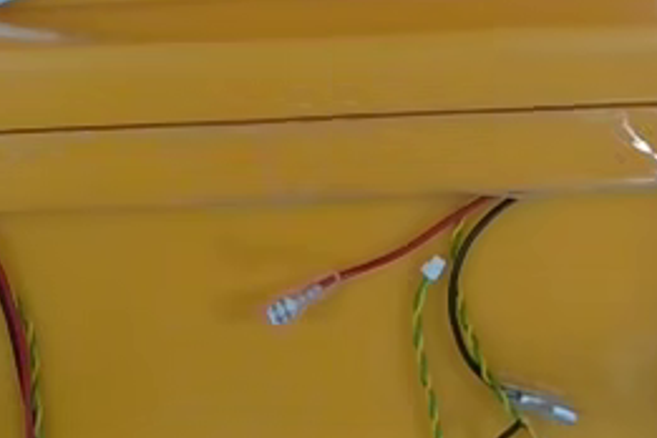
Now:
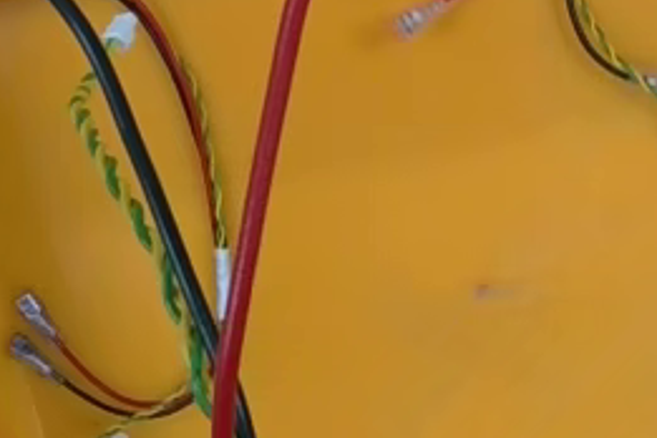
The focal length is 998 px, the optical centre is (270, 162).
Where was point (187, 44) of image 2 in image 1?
[29, 286]
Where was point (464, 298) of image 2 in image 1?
out of view
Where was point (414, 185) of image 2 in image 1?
out of view
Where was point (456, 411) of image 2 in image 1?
out of view
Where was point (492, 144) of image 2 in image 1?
out of view
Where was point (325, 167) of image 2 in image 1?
out of view
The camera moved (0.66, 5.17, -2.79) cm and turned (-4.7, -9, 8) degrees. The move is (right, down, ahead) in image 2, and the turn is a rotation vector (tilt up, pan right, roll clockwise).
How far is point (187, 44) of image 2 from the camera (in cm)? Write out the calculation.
In image 1: (29, 286)
Lens distortion: small
With the camera's turn undone = (29, 286) rotated by (4.7, 9, -8) degrees = (204, 222)
Shift in y = 222 - 44 = 178 px
Pixels from centre = 222 - 162 = 60 px
Depth = (focal length · move down - pixels from centre · move ahead) / shift = (998 · 5.17 - 60 · (-2.79)) / 178 = (5159.66 - (-167.4)) / 178 = 5327.06 / 178 = 29.9 cm
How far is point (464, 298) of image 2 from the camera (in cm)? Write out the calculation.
In image 1: out of view, so can't triangulate
Estimated depth ≈ 31.0 cm
